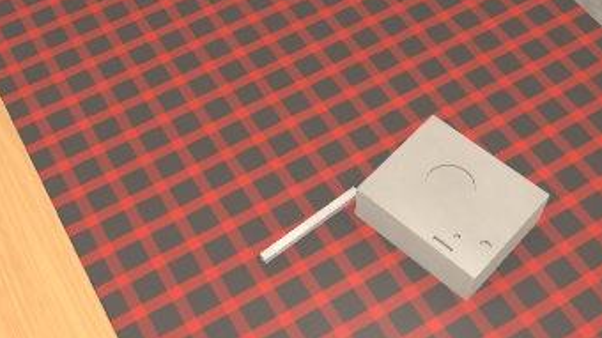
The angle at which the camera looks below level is 58 degrees.
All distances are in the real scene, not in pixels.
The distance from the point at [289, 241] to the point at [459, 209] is 17 cm.
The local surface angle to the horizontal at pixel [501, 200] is 0 degrees.
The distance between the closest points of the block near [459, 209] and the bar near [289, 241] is 1 cm.
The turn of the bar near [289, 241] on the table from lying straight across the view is 38 degrees.
